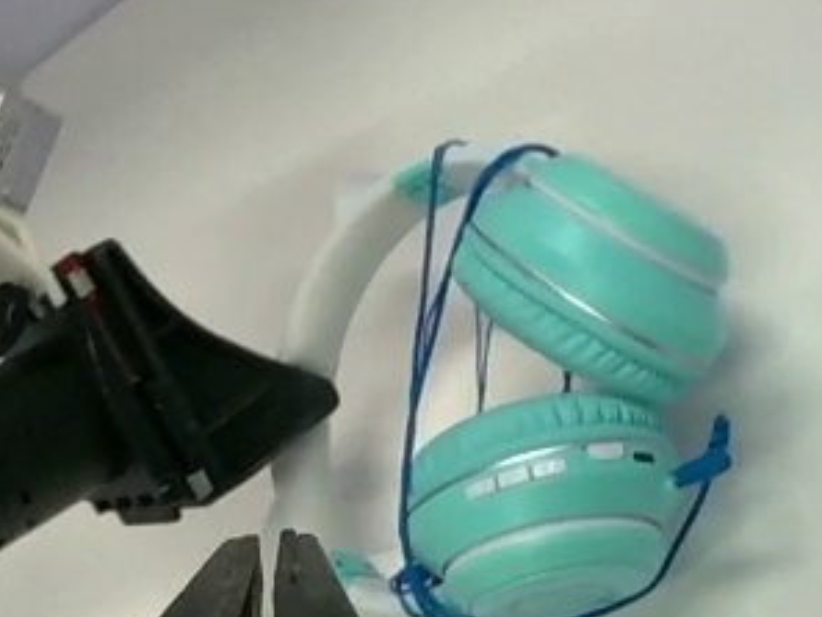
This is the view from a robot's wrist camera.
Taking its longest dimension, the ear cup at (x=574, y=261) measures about 8 cm.
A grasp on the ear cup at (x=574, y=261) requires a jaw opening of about 5 cm.
